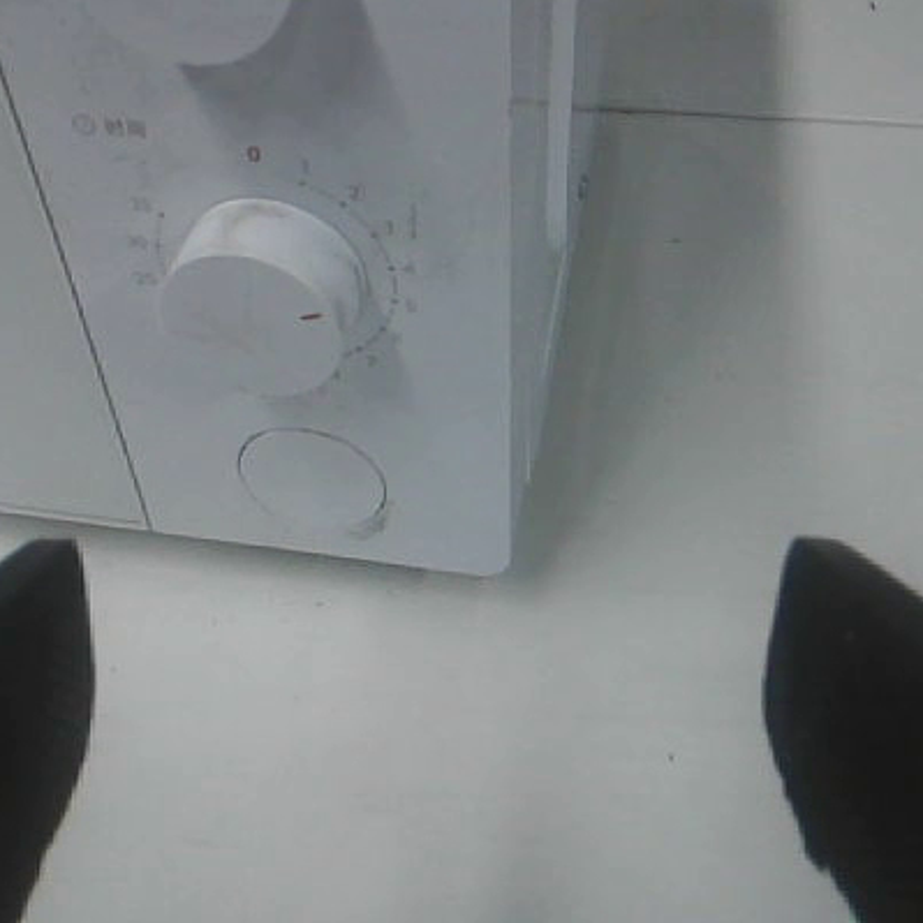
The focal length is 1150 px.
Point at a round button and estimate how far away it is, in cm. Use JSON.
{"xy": [313, 484], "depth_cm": 27.3}
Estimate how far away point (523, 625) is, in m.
0.294
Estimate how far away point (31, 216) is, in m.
0.236
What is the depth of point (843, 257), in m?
0.405
